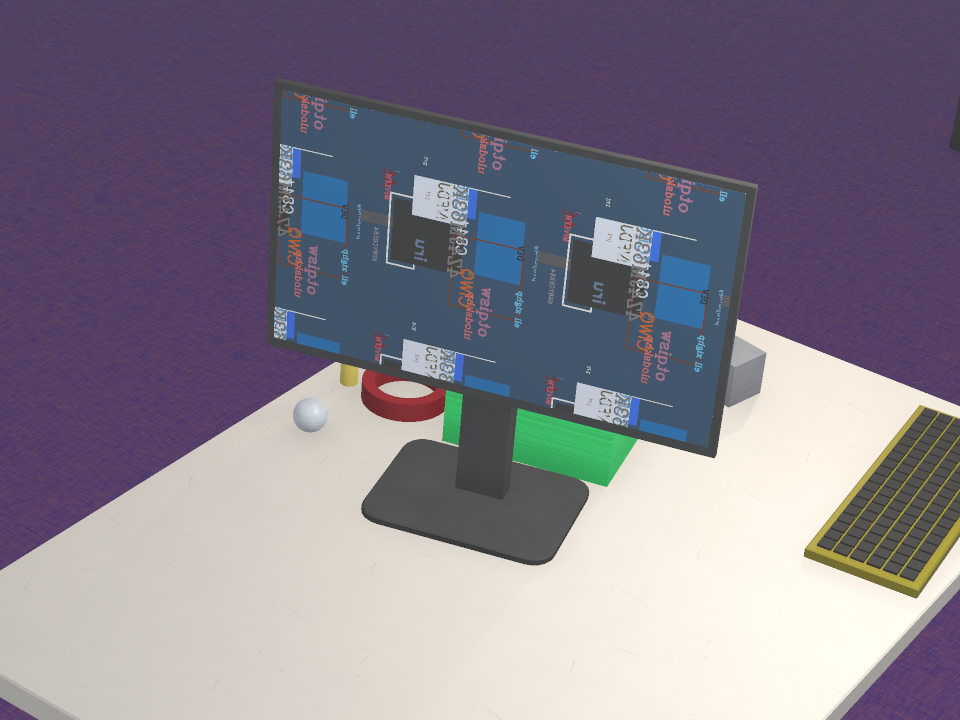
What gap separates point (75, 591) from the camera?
2.303 metres

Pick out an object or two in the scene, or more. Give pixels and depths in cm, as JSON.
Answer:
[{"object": "monitor", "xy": [502, 297], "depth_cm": 234.8}, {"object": "keyboard", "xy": [900, 509], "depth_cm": 251.3}]

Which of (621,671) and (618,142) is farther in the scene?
(618,142)

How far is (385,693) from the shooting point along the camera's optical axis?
7.225 ft

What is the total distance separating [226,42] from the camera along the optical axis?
5504 mm

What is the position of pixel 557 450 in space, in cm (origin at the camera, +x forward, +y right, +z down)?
(254.0, 8.7, 10.1)

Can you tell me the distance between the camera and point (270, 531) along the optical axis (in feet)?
7.930

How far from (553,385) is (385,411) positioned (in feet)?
1.010

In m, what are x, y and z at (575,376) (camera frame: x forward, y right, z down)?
(2.363, 0.099, 0.017)

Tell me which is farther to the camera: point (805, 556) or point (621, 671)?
point (805, 556)

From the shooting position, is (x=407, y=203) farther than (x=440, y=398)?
No

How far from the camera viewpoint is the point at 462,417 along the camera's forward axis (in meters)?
2.449

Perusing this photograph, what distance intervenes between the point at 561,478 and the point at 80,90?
116.54 inches

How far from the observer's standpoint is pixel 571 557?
241.8 cm

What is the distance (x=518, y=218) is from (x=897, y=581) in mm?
562

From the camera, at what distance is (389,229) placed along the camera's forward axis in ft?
7.730

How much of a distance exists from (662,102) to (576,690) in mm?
3319

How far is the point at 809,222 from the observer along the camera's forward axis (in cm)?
491.2
